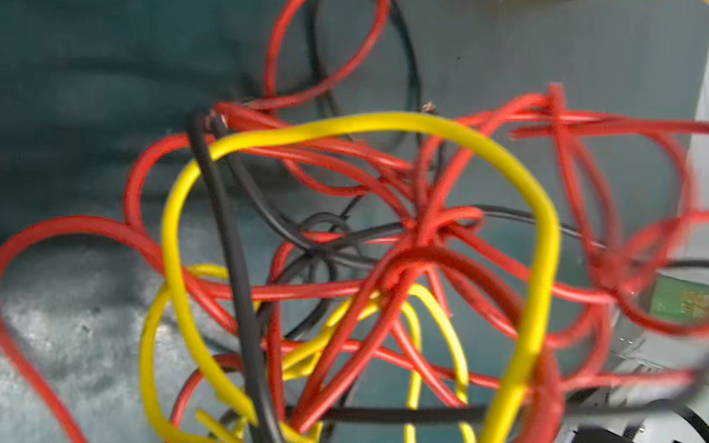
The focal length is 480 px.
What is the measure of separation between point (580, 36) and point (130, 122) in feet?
0.988

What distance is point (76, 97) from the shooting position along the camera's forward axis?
0.391 feet

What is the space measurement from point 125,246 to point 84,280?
0.015m

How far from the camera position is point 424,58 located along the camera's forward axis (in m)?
0.225

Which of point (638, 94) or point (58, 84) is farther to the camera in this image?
point (638, 94)

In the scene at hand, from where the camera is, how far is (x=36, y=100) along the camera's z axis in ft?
0.368

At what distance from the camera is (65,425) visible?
13.1 centimetres

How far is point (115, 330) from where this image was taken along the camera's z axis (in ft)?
0.455

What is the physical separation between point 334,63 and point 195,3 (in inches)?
2.39

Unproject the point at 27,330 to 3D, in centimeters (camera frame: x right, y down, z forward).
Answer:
(-8.9, 2.8, 12.0)

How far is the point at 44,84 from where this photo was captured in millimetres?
113

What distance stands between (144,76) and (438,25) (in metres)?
0.142

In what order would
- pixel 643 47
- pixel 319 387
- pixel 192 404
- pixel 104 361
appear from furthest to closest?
pixel 643 47, pixel 192 404, pixel 104 361, pixel 319 387

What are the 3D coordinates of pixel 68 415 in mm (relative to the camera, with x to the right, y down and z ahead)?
(-85, 54, 131)

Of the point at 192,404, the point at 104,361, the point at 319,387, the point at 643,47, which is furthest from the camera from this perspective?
the point at 643,47

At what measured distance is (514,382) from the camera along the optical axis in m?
0.091

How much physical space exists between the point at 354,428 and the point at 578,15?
0.270 metres

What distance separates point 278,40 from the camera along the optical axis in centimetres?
16.1

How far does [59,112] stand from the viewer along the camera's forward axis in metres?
0.117

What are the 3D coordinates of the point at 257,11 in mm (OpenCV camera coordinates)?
(-33, -65, 157)

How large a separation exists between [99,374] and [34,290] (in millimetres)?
33
